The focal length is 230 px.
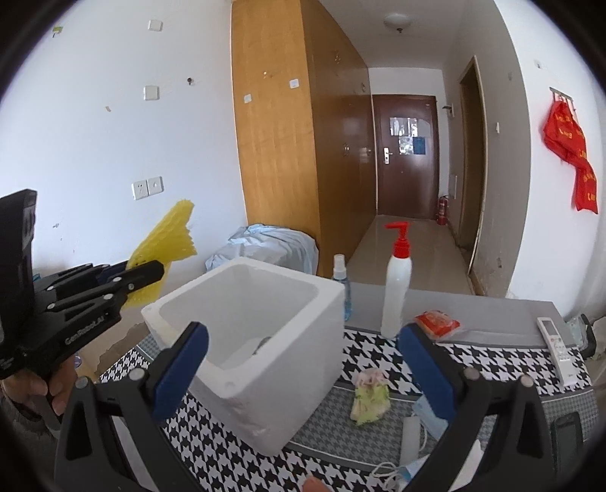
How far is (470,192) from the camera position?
2020 millimetres

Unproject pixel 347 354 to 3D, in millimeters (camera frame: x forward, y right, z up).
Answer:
(352, 73, -159)

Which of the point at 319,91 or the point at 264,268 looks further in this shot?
the point at 319,91

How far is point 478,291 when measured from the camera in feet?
4.823

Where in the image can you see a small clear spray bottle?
(341,280)

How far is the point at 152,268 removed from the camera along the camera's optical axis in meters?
0.167

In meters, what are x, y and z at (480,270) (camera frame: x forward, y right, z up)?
(1.528, 1.482, -0.104)

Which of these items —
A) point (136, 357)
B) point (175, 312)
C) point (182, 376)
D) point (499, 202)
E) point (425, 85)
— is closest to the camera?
point (182, 376)

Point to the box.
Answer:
[303, 341]

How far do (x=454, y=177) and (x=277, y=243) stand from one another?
2691mm

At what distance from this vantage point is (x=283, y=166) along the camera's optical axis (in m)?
1.416

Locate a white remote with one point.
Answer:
(555, 350)

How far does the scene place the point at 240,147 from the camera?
4.842ft

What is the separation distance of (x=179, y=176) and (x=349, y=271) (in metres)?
1.610

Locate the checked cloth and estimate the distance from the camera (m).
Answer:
(371,356), 0.341 m

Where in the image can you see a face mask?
(428,413)

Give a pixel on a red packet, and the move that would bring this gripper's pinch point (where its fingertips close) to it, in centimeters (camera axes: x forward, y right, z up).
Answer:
(438,324), offset (22.1, 23.8, -8.2)

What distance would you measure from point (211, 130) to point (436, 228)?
3.092 meters

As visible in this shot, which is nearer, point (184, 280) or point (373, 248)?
point (184, 280)

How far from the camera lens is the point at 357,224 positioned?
2458 mm

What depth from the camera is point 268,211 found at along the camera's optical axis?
1612 mm

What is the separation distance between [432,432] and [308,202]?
1.394m

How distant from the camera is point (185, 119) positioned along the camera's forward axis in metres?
1.041
